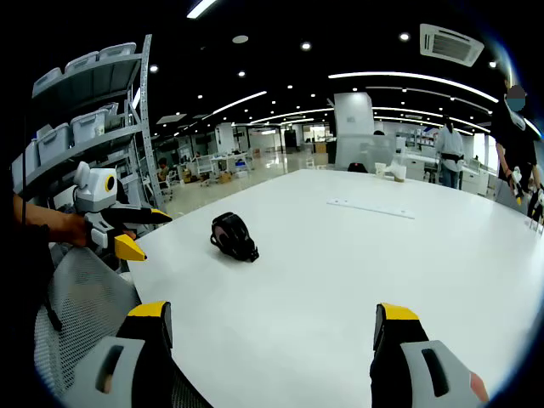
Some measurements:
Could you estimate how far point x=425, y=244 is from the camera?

about 295mm

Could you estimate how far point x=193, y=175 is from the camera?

about 4898mm

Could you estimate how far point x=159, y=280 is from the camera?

about 298mm

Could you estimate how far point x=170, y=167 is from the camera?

about 4984mm

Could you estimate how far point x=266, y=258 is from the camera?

about 343mm

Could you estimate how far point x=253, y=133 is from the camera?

about 5052mm

